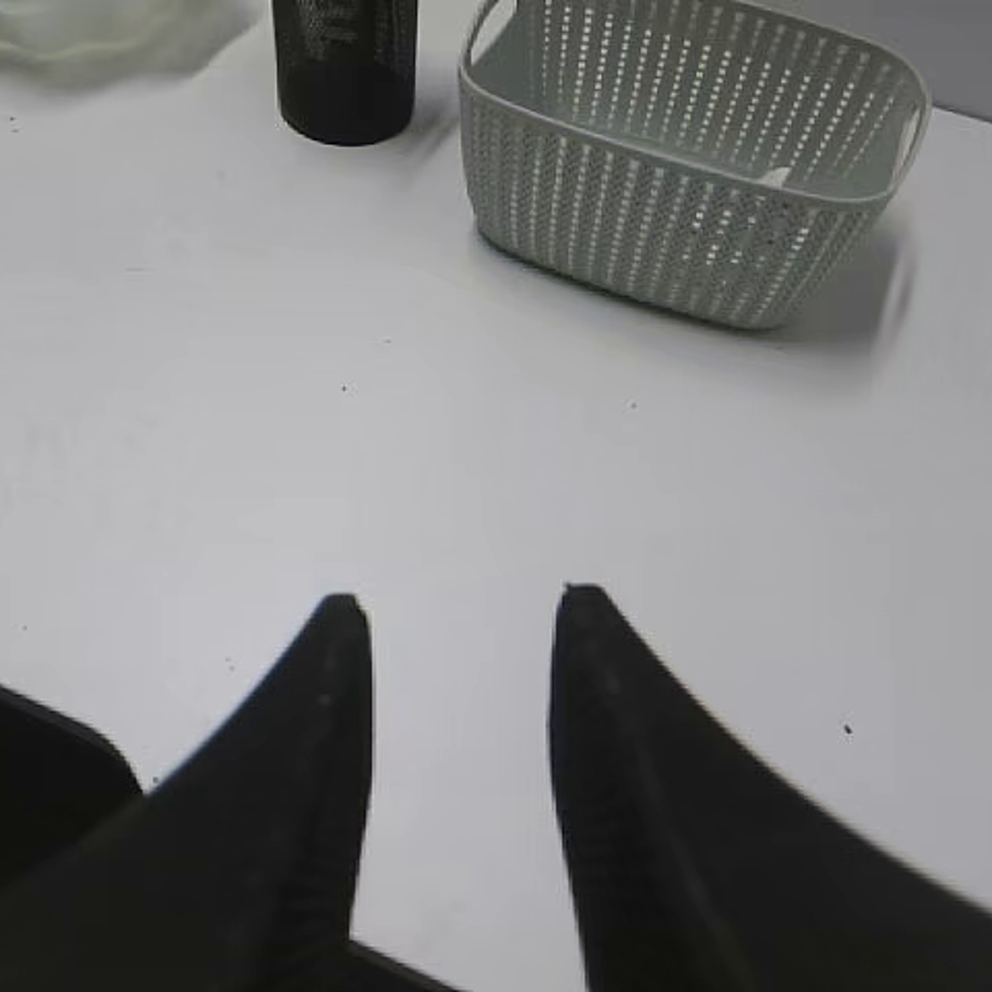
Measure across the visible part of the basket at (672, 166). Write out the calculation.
Physical size: about 18.5 cm
Edge pixels: (462, 88), (884, 205)
Apparent size = sqrt((884 - 462)^2 + (205 - 88)^2) = 438 px
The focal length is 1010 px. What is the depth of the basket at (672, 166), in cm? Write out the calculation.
Distance from the camera = focal length * physical size / apparent size = 1010 * 18.5 / 438 = 42.7 cm
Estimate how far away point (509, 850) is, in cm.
32.5
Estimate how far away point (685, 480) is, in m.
0.426
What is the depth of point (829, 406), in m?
0.460
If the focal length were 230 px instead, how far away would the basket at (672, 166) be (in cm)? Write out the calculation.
Distance from the camera = focal length * physical size / apparent size = 230 * 18.5 / 438 = 9.7 cm
